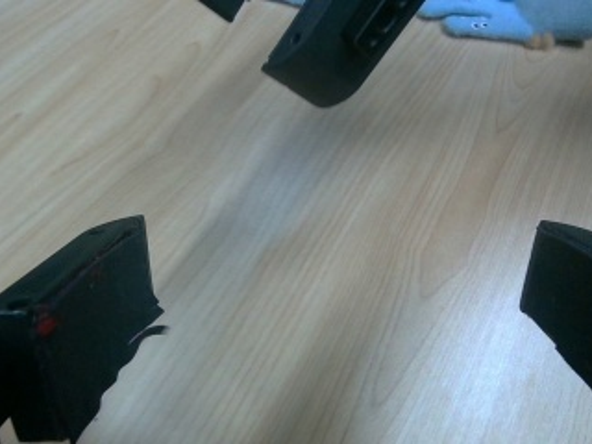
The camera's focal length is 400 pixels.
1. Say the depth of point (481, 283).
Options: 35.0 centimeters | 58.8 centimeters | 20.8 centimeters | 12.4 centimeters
20.8 centimeters
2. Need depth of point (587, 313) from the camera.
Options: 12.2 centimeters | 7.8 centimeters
7.8 centimeters
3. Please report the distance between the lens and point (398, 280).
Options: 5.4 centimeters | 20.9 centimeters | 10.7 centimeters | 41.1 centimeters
20.9 centimeters
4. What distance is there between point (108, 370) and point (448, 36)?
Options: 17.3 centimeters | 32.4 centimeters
32.4 centimeters
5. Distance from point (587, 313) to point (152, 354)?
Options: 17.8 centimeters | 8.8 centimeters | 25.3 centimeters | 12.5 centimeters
17.8 centimeters
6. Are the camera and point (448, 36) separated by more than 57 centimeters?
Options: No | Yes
No
